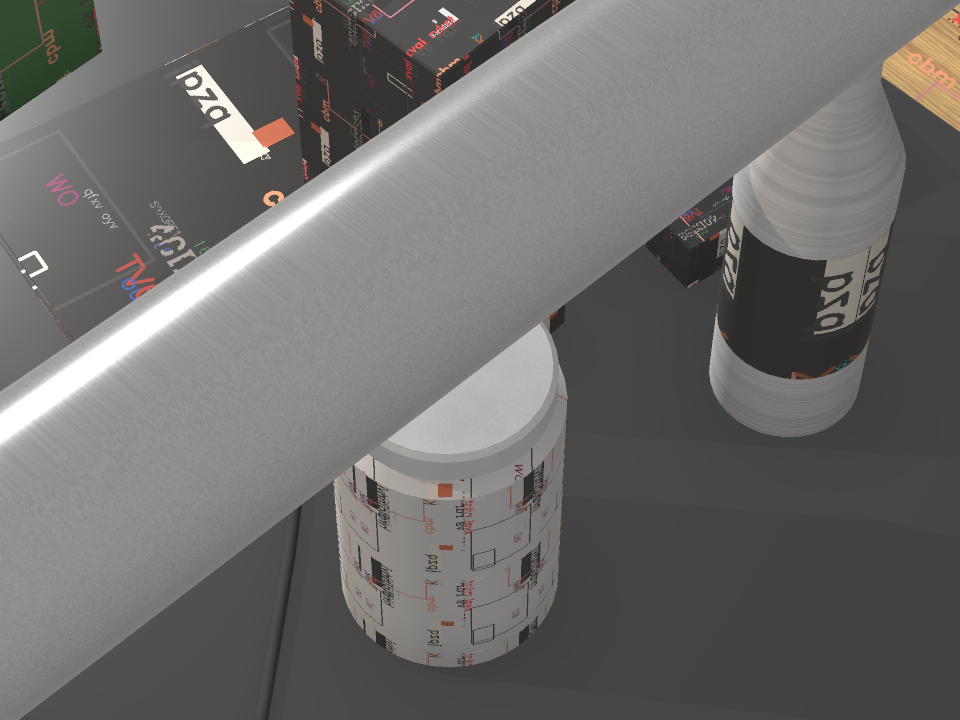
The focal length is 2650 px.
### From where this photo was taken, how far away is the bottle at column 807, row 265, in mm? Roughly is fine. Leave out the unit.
950

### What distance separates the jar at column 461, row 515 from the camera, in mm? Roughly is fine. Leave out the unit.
889

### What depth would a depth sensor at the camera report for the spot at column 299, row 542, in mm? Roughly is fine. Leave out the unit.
1013

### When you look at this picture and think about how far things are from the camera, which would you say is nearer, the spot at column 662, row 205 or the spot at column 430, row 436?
spot at column 662, row 205

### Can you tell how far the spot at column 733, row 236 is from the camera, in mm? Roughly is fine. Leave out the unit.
971

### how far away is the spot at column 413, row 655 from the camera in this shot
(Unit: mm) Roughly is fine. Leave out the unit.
972

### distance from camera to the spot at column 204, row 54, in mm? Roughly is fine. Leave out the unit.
1142

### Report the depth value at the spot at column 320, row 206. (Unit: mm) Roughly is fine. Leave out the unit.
530

